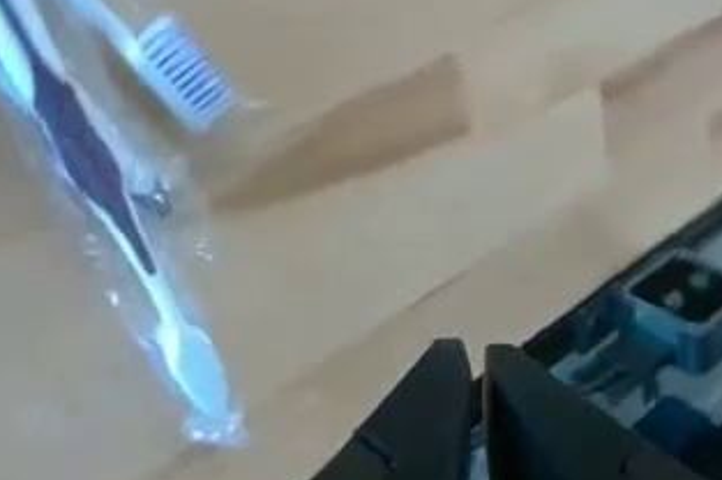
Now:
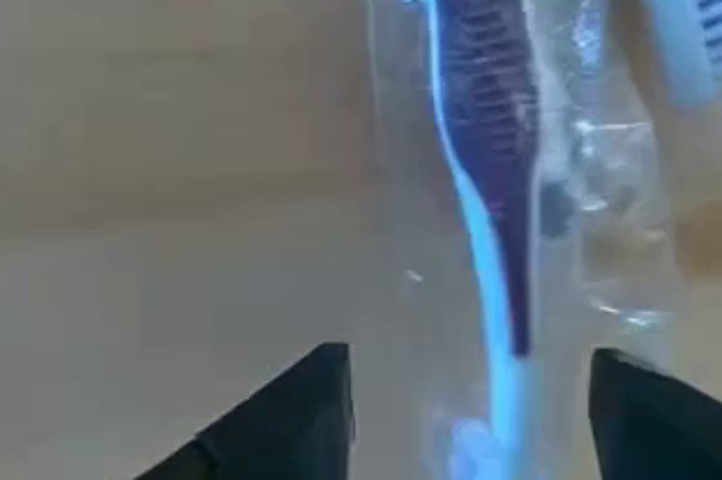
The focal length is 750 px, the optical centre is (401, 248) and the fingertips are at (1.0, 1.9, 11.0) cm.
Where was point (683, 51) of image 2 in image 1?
[182, 109]
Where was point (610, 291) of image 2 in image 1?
[188, 239]
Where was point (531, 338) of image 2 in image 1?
[155, 265]
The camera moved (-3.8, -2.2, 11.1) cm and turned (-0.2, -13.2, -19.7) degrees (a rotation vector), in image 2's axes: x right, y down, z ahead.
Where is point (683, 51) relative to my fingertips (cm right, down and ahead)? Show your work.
In image 1: (182, 109)
Lens distortion: small
Without the rotation = (182, 109) rotated by (0.2, 13.2, 19.7) degrees = (415, 76)
Parallax in x = 415 − 683 = -268 px
Pixels from centre = 415 − 401 = 14 px
Depth = (focal length × move right − pixels from centre × move ahead) / parallax = (750 × (-3.8) − 14 × 11.1) / (-268) = (-2850 − 155.4) / (-268) = -3005.4 / (-268) = 11.2 cm
Right of the camera = (x − centre x) × depth / focal length = (683 − 401) × 11.2 / 750 = 4.2 cm
Down from the camera = (y − centre y) × depth / focal length = (51 − 248) × 11.2 / 750 = -2.9 cm
From the fingertips = (right, down, depth) − fingertips = (4.2, -2.9, 11.2) − (1.0, 1.9, 11.0) = (3.2, -4.8, 0.2) cm
If I closed now, would that point be between the fingertips? no
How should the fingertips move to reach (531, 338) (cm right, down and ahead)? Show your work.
In image 1: (155, 265)
Lens distortion: small
Without the rotation = (155, 265) rotated by (0.2, 13.2, 19.7) degrees = (341, 210)
Parallax in x = 341 − 531 = -190 px
Pixels from centre = 341 − 401 = -60 px
Depth = (focal length × move right − pixels from centre × move ahead) / parallax = (750 × (-3.8) − (-60) × 11.1) / (-190) = (-2850 − (-666)) / (-190) = -2184 / (-190) = 11.5 cm
Right of the camera = (x − centre x) × depth / focal length = (531 − 401) × 11.5 / 750 = 2.0 cm
Down from the camera = (y − centre y) × depth / focal length = (338 − 248) × 11.5 / 750 = 1.4 cm
From the fingertips = (right, down, depth) − fingertips = (2.0, 1.4, 11.5) − (1.0, 1.9, 11.0) = (1.0, -0.5, 0.5) cm
If I closed now, would that point be between the fingertips? maybe
